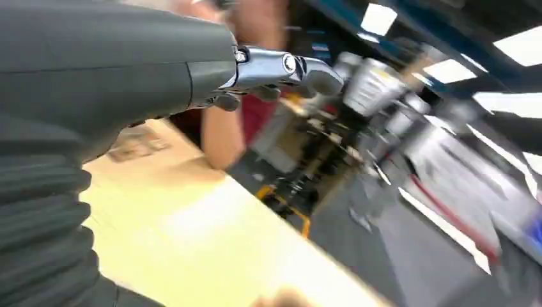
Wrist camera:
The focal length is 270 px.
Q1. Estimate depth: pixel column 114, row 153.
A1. The camera is 38.0 cm from pixel column 114, row 153.

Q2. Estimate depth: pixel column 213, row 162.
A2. The camera is 52.8 cm from pixel column 213, row 162.

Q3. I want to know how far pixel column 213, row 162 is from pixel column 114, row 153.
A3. Somewhere around 18.3 cm.

